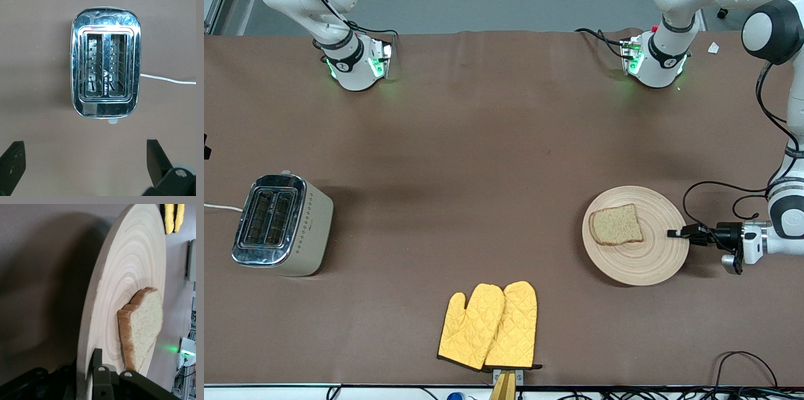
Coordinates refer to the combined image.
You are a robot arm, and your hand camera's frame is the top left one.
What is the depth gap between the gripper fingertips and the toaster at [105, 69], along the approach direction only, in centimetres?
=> ~29.1 centimetres.
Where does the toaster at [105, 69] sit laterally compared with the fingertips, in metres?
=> 0.026 metres right.
